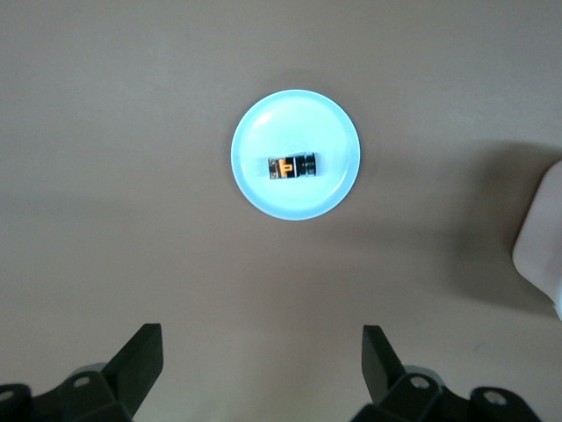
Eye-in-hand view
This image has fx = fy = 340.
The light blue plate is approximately 0.187 metres in width.
